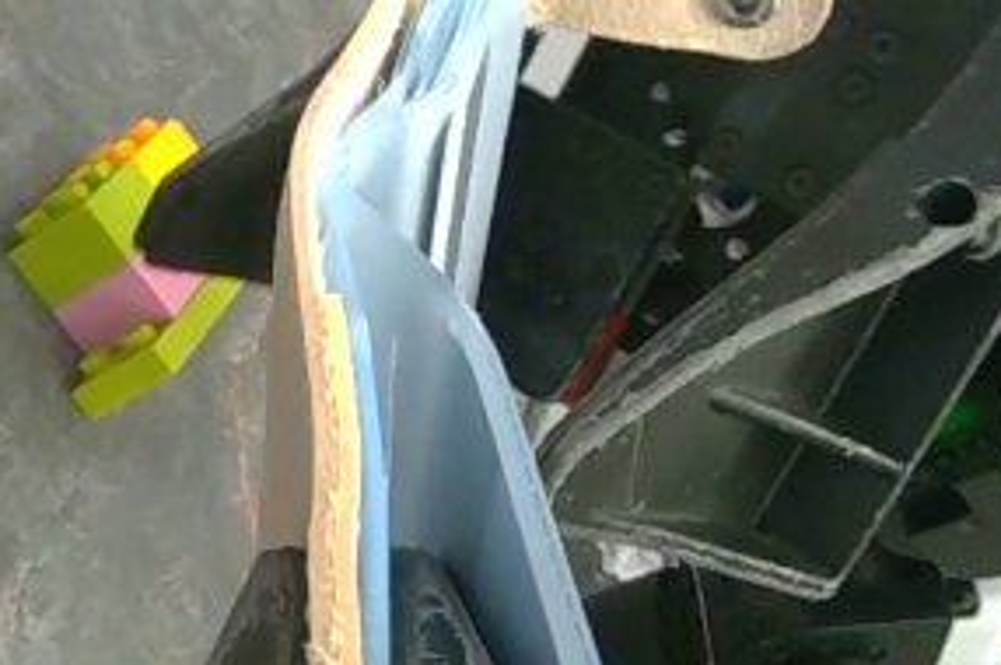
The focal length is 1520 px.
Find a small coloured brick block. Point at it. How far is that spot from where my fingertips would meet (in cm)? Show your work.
Where the fingertips would meet: pixel (354, 582), depth ≈ 14.9 cm
Small coloured brick block: pixel (148, 355), depth ≈ 40.0 cm
Forward = object depth - fingertip depth = 40.0 - 14.9 = 25.1 cm
Right of the fingertips ≈ -5.8 cm
Down from the fingertips ≈ -2.9 cm
Distance = sqrt(forward^2 + right^2 + down^2) = sqrt(25.1^2 + (-5.8)^2 + (-2.9)^2) = 25.9 cm
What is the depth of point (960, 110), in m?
0.225
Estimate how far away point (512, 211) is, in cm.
27.8
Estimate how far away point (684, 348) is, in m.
0.201
